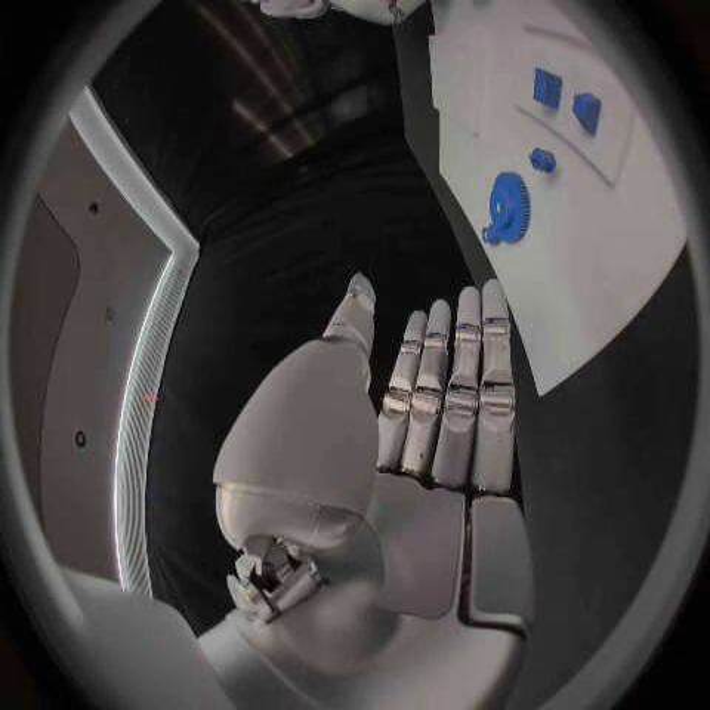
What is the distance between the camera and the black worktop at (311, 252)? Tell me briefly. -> It's about 0.968 m away.
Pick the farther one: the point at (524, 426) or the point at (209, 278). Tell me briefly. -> The point at (209, 278) is further away.
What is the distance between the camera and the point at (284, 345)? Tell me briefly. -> Estimated at 0.823 m.
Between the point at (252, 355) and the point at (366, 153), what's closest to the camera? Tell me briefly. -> The point at (252, 355).
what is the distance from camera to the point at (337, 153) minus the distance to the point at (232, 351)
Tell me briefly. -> It's 0.180 m farther away.
